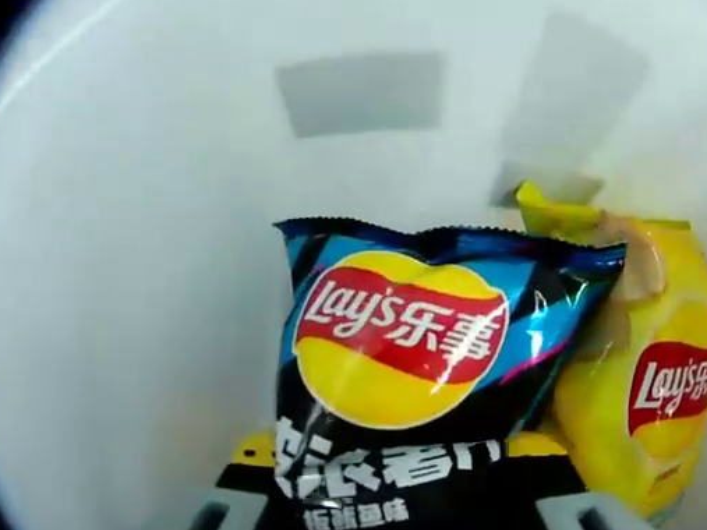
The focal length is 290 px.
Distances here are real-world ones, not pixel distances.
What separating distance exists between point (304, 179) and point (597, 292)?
10.6 cm

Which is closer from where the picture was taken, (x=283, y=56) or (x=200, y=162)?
(x=283, y=56)

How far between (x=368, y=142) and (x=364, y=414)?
79 mm

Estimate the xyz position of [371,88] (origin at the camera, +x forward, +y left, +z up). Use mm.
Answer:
(75, -3, 51)

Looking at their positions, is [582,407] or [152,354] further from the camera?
[152,354]

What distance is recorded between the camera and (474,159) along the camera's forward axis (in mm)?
89

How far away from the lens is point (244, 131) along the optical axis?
8.9 centimetres

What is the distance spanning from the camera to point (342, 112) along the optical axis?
0.082 m

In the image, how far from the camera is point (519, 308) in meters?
0.060

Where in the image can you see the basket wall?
(108, 300)

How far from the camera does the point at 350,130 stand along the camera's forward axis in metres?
0.088

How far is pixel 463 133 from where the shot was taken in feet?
0.270

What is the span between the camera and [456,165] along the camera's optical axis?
0.304 feet

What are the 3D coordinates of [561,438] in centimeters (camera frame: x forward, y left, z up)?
(7.1, -7.2, -6.2)

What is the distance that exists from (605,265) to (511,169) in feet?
0.154

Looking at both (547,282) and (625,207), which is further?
(625,207)

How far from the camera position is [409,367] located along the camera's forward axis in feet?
0.191

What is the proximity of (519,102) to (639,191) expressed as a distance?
71 mm
